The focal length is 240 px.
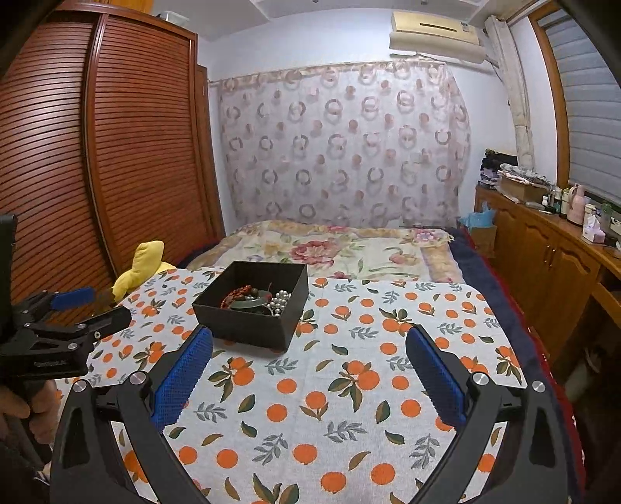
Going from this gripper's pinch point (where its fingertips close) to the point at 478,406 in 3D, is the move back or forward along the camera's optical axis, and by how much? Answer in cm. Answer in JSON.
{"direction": "back", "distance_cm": 8.2}

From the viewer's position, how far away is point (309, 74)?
163.4cm

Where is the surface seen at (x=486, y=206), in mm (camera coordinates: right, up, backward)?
(1489, 460, -1558)

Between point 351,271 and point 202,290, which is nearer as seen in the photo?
point 202,290

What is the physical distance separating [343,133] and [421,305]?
191.0 cm

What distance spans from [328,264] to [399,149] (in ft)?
4.530

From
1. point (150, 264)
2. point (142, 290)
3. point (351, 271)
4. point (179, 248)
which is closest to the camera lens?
point (142, 290)

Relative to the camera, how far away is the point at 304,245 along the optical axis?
1315 mm

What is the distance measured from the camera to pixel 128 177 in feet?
2.451

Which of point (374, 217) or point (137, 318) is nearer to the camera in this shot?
point (137, 318)

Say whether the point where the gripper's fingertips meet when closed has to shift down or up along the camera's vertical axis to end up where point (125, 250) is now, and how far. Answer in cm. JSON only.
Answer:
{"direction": "up", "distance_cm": 8.2}

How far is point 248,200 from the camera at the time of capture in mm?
2274

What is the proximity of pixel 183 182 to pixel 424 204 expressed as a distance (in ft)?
6.200

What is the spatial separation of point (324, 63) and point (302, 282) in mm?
2167

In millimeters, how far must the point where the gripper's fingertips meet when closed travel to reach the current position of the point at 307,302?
243

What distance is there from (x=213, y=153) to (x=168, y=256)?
4.716 ft

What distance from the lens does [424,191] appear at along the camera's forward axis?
1.874 meters

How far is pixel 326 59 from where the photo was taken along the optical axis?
60.87 inches

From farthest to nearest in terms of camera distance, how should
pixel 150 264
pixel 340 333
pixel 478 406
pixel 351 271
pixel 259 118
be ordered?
pixel 259 118 > pixel 351 271 > pixel 150 264 > pixel 340 333 > pixel 478 406

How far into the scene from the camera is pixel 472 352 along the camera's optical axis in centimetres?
23.5

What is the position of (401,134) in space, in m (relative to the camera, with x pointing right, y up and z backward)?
(0.787, 1.084, -1.718)

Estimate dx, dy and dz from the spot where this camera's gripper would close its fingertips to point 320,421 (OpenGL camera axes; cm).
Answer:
(1.0, -11.6, -6.3)

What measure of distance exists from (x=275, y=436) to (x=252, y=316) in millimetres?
135

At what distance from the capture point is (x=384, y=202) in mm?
2026

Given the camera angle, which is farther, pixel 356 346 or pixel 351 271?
pixel 351 271

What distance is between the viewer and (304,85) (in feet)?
5.555

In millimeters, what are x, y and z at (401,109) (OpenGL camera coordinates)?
(788, 1288, -1618)
